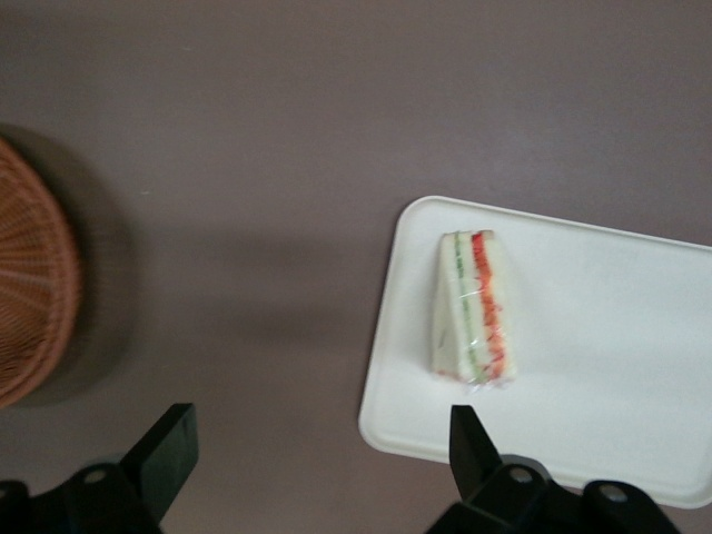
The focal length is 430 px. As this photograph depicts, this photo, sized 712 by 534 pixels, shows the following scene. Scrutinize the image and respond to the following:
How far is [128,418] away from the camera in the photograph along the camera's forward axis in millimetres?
464

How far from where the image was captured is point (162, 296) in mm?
439

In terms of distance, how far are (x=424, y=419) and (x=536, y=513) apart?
1.202 feet

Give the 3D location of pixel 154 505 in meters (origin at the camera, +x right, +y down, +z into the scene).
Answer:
(-0.056, 0.064, 0.117)

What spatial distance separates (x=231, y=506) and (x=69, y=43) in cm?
49.8

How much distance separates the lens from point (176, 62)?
0.401m

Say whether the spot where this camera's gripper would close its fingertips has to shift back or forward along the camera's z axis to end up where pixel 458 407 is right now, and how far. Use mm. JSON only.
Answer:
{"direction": "back", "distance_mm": 22}

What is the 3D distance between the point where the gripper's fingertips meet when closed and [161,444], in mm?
61

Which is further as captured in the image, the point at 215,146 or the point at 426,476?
the point at 426,476

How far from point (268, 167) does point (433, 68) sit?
0.178m

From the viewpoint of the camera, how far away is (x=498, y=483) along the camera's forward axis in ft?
0.334

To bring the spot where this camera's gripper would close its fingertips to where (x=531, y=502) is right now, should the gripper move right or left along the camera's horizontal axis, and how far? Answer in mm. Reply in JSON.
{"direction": "right", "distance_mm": 50}

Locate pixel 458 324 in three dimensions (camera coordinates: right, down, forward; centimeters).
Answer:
(8.3, 4.3, 35.9)

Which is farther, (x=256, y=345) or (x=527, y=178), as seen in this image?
(x=256, y=345)

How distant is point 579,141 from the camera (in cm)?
39.6

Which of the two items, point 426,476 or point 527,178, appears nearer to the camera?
point 527,178

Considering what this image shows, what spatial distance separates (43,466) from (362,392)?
367mm

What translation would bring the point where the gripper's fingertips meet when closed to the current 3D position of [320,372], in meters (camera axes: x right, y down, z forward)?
(-0.027, 0.050, 0.282)

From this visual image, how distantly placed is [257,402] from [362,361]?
12.0 cm

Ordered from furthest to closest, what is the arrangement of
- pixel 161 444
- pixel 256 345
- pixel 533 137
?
pixel 256 345 > pixel 533 137 > pixel 161 444

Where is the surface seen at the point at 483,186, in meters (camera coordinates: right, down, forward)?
(0.117, -0.082, 0.406)

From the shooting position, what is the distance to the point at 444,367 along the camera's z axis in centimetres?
43.1

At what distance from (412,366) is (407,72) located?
28.1 cm

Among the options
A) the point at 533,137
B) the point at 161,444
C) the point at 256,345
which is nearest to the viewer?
the point at 161,444

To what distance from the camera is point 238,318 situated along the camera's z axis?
43.9 cm

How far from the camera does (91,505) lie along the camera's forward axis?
9.4cm

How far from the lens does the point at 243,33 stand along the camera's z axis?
395mm
